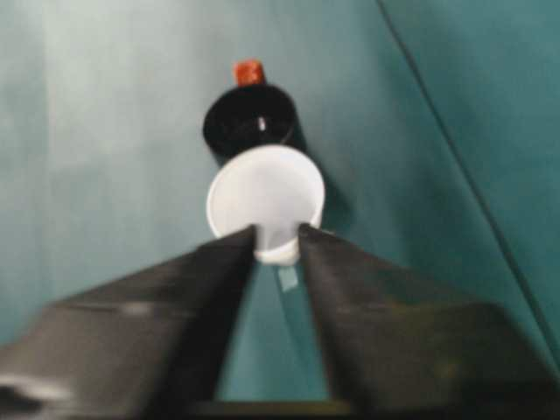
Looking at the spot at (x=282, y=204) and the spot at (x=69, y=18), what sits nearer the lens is the spot at (x=282, y=204).
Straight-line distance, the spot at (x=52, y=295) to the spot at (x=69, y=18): 0.339 meters.
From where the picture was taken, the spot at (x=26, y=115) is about 0.543 meters away.
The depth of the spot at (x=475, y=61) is 0.463 meters.
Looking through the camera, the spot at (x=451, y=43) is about 0.478 meters away.
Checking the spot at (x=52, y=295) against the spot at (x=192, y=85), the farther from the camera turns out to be the spot at (x=192, y=85).
